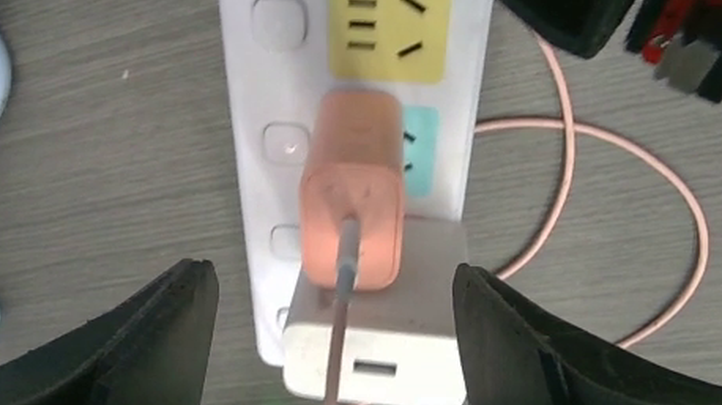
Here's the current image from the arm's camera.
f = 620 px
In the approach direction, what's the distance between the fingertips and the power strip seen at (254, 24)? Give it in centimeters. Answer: ~7.3 centimeters
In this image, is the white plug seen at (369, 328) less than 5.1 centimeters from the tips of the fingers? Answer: yes
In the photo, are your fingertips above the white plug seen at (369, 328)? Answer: yes
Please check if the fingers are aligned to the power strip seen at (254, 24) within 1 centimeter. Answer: no
